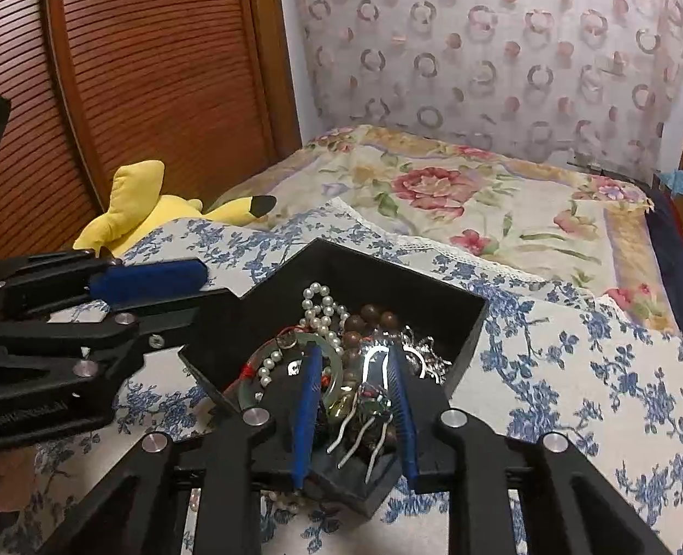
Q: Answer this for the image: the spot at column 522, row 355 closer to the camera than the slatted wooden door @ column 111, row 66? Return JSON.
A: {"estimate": true}
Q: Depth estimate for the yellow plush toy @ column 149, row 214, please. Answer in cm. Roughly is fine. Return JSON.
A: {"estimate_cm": 58}
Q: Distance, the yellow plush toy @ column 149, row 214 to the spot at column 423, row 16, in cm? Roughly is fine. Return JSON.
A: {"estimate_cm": 175}
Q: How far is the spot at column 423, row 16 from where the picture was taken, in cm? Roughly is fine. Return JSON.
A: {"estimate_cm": 140}
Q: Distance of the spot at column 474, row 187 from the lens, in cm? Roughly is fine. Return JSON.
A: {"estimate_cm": 97}
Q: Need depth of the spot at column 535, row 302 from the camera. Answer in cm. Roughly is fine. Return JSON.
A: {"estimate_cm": 24}
